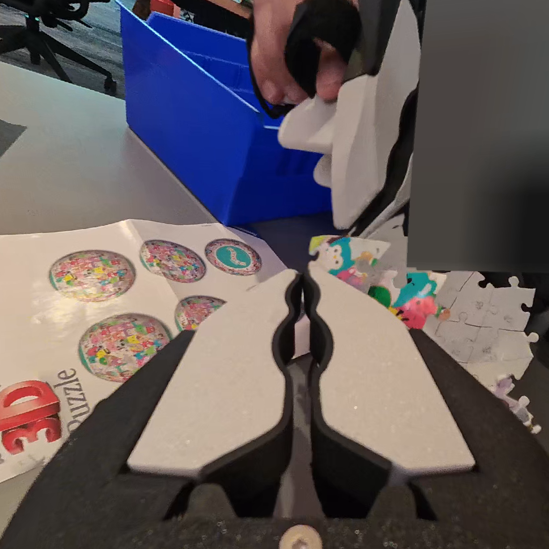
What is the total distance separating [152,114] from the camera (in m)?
0.354

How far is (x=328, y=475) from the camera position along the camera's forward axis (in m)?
0.072

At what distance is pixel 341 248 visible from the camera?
14.8 centimetres

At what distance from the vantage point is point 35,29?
1877mm

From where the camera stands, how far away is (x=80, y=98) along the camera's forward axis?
0.420 metres

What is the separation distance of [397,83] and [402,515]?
14.9 centimetres

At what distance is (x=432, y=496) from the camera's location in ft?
0.177

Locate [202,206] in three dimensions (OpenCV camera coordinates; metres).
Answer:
(-0.061, -0.058, 0.335)

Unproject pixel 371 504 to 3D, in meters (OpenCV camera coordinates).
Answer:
(0.019, 0.046, 0.066)

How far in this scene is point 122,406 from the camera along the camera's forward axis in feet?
0.248

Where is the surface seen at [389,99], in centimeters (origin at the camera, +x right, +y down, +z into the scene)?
(4.6, -6.7, 14.1)

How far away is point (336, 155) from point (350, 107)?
18 millimetres

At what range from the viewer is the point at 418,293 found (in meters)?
0.132

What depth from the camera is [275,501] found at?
160 mm
